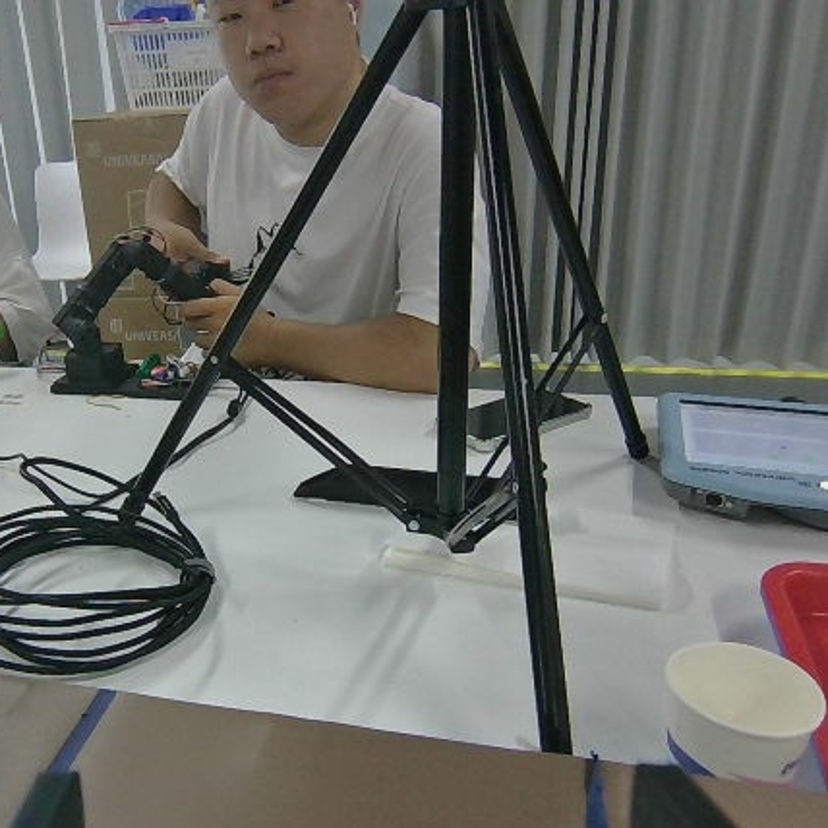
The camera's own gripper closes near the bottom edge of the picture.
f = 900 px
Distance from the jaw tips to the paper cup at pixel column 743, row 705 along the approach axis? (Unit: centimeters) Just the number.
26.6
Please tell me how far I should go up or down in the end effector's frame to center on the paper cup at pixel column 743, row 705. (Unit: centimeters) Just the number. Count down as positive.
8.8
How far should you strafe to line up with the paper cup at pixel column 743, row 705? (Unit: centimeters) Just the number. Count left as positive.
-20.8
